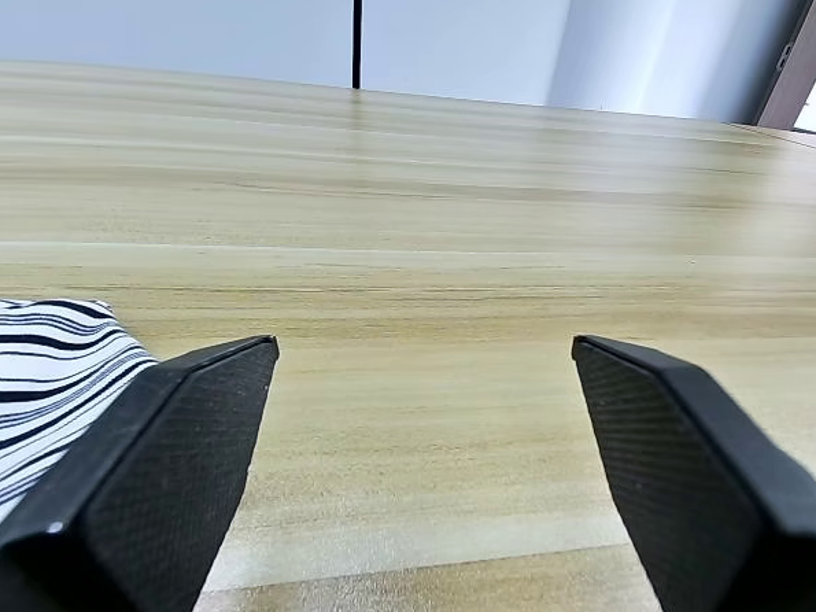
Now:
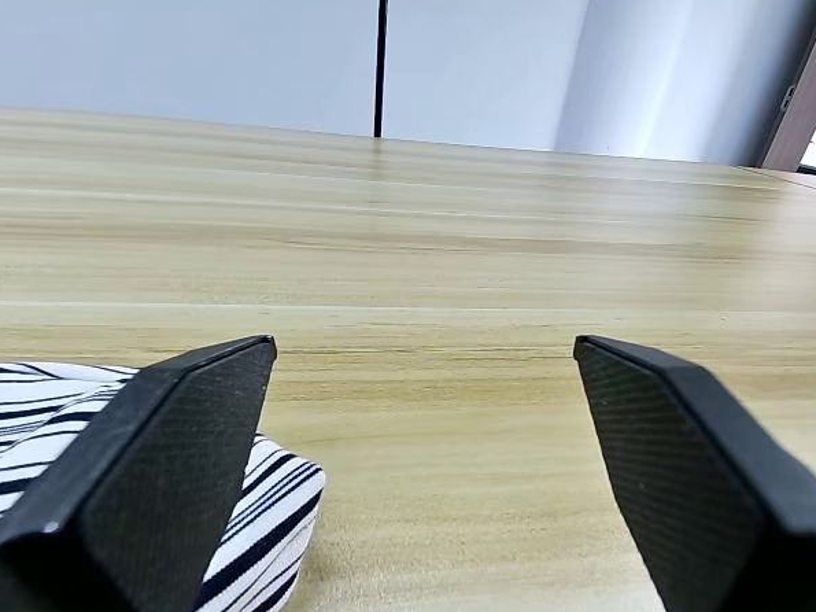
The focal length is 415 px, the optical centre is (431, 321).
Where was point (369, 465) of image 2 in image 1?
[298, 400]
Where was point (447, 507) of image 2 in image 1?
[376, 438]
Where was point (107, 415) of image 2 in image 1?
on the gripper
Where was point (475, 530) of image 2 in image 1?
[403, 460]
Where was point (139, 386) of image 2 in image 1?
on the gripper
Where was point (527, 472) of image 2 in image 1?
[465, 405]
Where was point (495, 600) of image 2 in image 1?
[415, 526]
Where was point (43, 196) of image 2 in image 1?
out of view
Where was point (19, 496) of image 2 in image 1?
on the gripper
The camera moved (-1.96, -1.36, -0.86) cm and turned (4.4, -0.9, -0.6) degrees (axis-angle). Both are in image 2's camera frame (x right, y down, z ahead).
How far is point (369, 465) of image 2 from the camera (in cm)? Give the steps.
Same point in image 1: (298, 400)
Lens distortion: small
Corrected for the turn = (298, 400) rotated by (-4.4, 0.9, 0.6) degrees = (302, 432)
Shift in x = 302 - 369 = -67 px
Pixels from centre = 302 - 431 = -129 px
Depth = (focal length * move right - pixels from centre * move ahead) / shift = (415 * (-1.96) - (-129) * (-0.86)) / (-67) = (-813.4 - 110.94) / (-67) = -924.34 / (-67) = 13.8 cm
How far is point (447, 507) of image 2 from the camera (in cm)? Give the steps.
Same point in image 1: (376, 438)
Lens distortion: small
Corrected for the turn = (376, 438) rotated by (-4.4, 0.9, 0.6) degrees = (380, 472)
Shift in x = 380 - 447 = -67 px
Pixels from centre = 380 - 431 = -51 px
Depth = (focal length * move right - pixels from centre * move ahead) / shift = (415 * (-1.96) - (-51) * (-0.86)) / (-67) = (-813.4 - 43.86) / (-67) = -857.26 / (-67) = 12.8 cm
